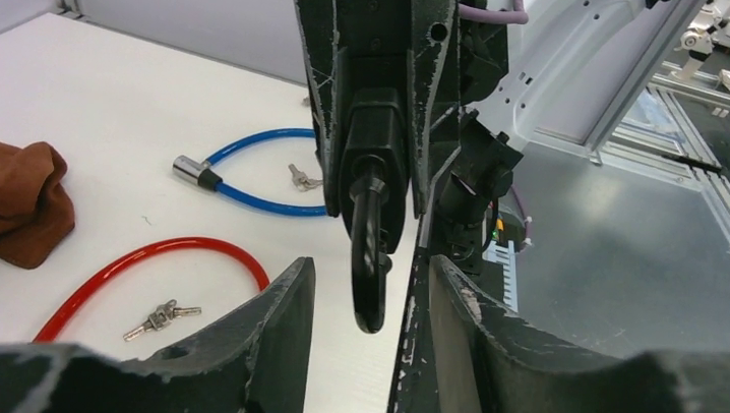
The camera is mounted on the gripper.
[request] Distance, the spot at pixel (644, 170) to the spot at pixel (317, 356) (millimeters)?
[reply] Roughly 715 millimetres.
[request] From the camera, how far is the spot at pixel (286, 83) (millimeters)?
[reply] Roughly 762 millimetres.
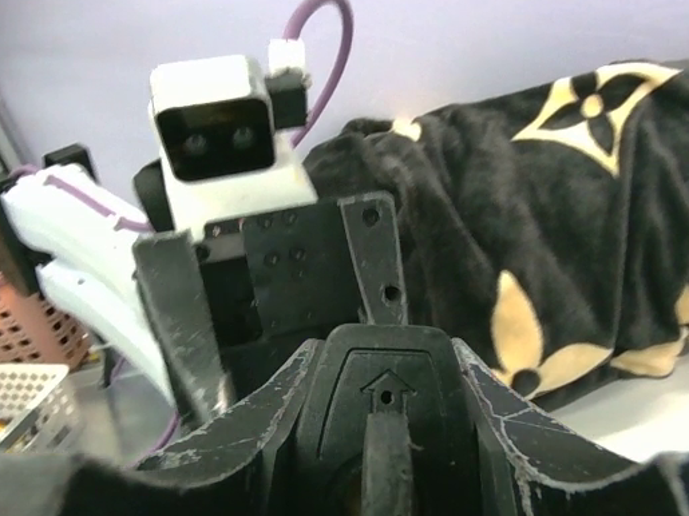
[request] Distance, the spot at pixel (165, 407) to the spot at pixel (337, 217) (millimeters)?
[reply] Roughly 537 millimetres.
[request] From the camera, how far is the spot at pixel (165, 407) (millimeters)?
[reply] Roughly 689 millimetres.
